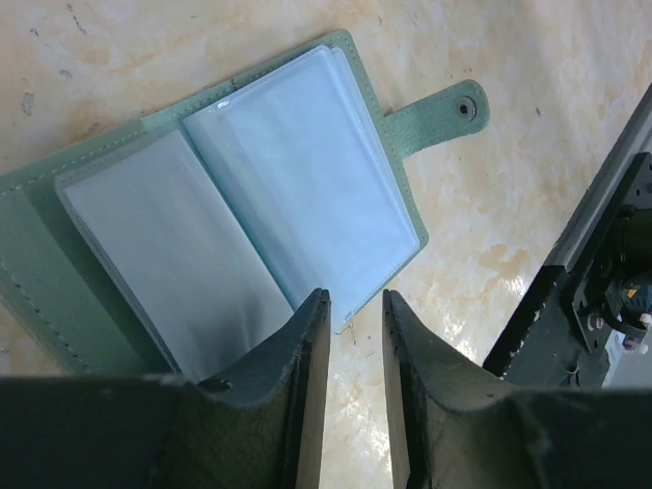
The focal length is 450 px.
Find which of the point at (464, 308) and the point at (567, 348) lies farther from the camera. The point at (567, 348)
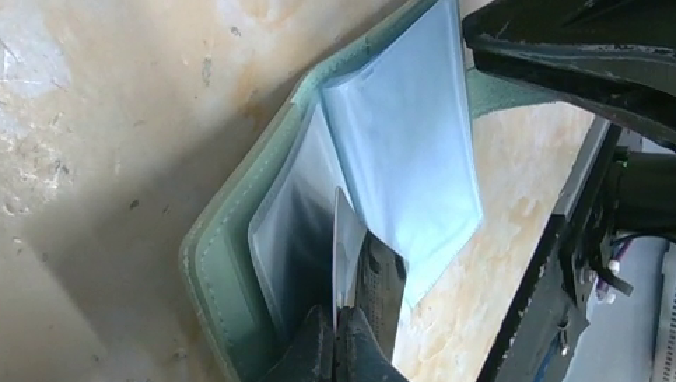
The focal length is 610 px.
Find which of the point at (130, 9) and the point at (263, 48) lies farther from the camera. The point at (263, 48)
